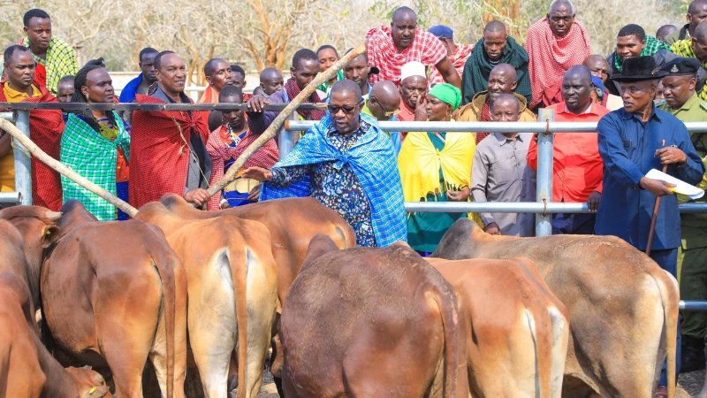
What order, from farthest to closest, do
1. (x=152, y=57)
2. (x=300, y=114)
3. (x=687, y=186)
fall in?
1. (x=152, y=57)
2. (x=300, y=114)
3. (x=687, y=186)

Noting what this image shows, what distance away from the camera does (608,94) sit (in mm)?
8367

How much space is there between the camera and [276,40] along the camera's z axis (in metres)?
22.2

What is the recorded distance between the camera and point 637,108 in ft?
20.4

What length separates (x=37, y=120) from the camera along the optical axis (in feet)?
23.7

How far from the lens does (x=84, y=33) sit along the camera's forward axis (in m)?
25.2

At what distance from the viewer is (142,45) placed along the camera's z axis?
25.7 m

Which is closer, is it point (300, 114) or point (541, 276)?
point (541, 276)

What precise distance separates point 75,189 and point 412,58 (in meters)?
3.46

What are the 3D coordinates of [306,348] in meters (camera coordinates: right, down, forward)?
(-0.24, 0.75, 4.49)

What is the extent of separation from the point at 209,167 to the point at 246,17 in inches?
626

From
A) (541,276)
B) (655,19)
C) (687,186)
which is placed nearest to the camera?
(541,276)

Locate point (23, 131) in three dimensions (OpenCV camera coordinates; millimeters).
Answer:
(-2560, -524, 6930)

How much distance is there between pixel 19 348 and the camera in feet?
14.4

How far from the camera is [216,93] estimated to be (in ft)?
32.7

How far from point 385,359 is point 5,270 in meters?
2.39

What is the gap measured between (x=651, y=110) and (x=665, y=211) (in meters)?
0.72

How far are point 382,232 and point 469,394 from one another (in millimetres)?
2002

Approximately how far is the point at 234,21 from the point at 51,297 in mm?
17891

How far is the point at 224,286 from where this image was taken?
17.4 feet

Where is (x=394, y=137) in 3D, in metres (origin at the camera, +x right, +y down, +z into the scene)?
(0.33, -0.50, 7.25)

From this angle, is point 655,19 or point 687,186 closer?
point 687,186

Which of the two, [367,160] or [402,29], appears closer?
[367,160]
